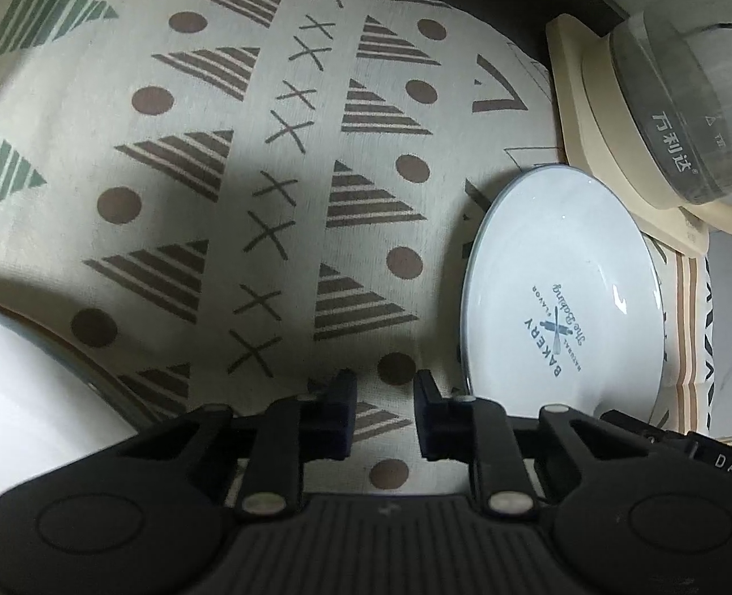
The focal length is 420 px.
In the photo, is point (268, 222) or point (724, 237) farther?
point (724, 237)

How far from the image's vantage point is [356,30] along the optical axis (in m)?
0.18

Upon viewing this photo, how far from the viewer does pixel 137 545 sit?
4.7 centimetres

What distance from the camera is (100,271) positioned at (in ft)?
0.42

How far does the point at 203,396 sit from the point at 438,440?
8.5 centimetres

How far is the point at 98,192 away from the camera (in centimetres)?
13.1

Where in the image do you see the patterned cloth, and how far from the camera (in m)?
(256,174), 0.158 m

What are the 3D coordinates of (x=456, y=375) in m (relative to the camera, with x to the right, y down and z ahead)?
(0.041, 0.036, 0.187)

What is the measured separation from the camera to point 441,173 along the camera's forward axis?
0.20m

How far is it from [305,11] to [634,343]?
270mm

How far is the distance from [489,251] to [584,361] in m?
0.11

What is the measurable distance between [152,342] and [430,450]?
100 millimetres

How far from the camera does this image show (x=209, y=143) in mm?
150

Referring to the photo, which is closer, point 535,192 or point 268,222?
point 268,222

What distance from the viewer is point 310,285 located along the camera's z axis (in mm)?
164

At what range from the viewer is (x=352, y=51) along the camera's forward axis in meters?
0.18

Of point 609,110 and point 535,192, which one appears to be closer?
point 535,192

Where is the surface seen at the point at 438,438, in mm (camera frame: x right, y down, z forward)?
(19, 37, 106)
